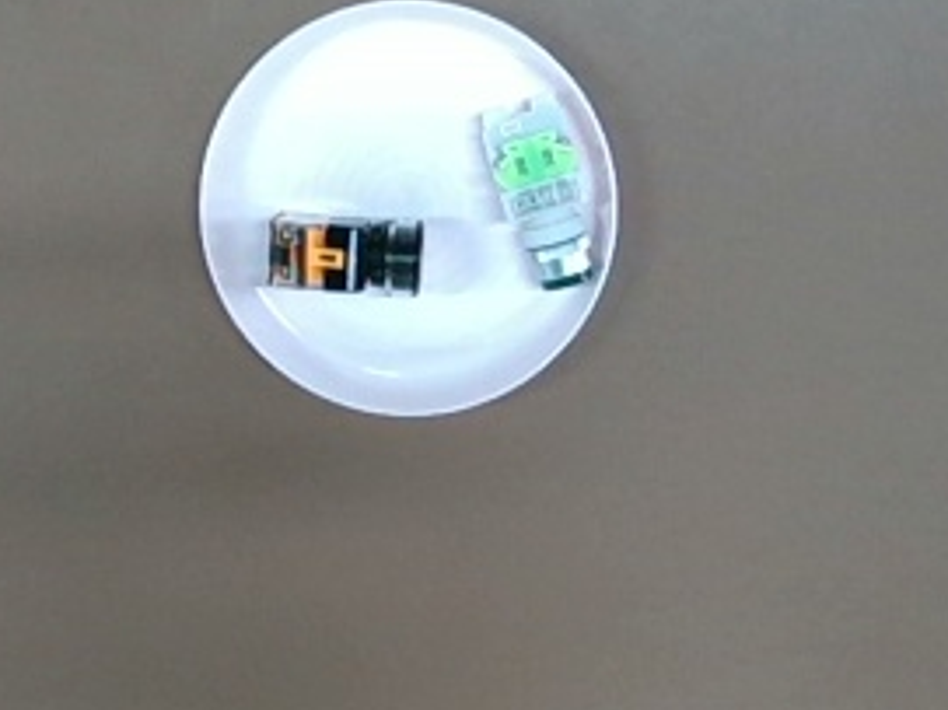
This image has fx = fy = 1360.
Query: Estimate the pale pink plate's real width, not how big it looks in the image.
Options: 362mm | 1376mm | 186mm | 706mm
Result: 186mm
Query: the depth at the orange switch?
Options: 851mm | 584mm | 401mm | 275mm
Result: 584mm
Query: Estimate the distance from the camera to the pale pink plate.
Options: 70mm | 623mm | 146mm | 301mm
Result: 623mm
Query: How far is the orange switch at [348, 260] from the pale pink plate at [400, 382]?
Options: 29mm | 45mm | 70mm
Result: 70mm
